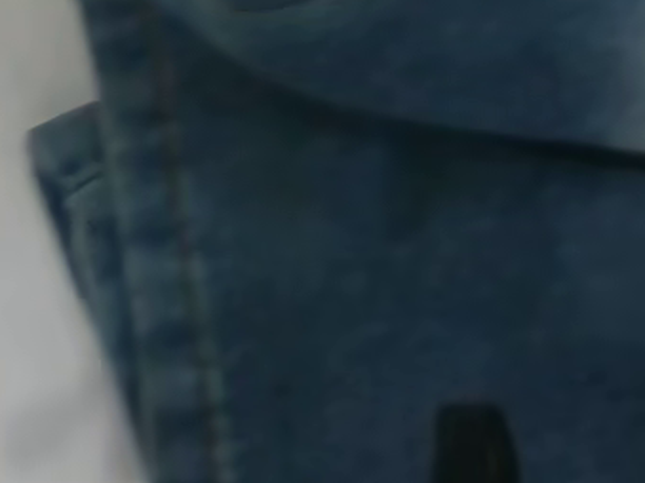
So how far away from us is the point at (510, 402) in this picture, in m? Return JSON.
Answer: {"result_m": 0.239}
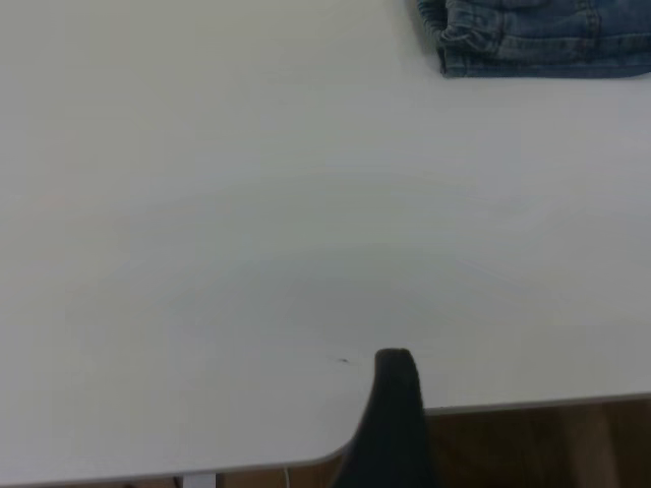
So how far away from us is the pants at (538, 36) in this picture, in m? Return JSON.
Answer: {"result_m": 0.487}
